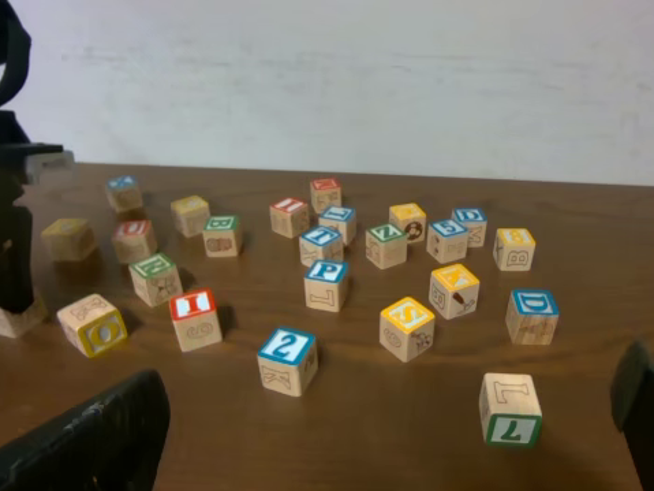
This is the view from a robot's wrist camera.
Question: distance left right from fingers to the green-lettered cube near [511, 409]?
Answer: right: 7.0 cm

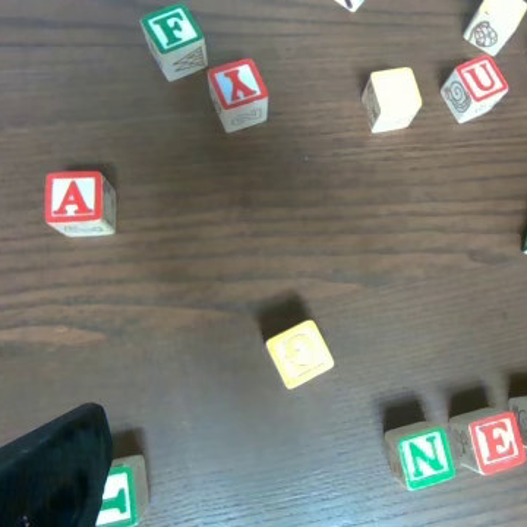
Question: distance left right from fingers to the yellow block near [297, 353]?
Answer: left: 2.1 cm

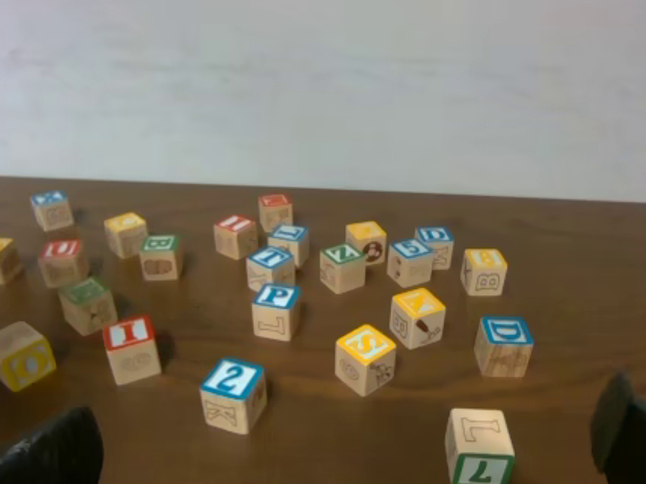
Question: distance left right from fingers to the yellow-faced cube near [366, 356]?
Answer: right: 1.4 cm

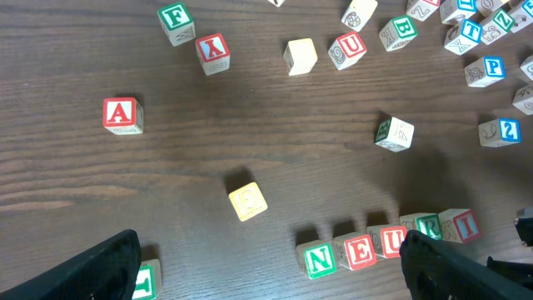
Question: distance left right from fingers to the yellow cube near [246, 201]?
Answer: left: 2.1 cm

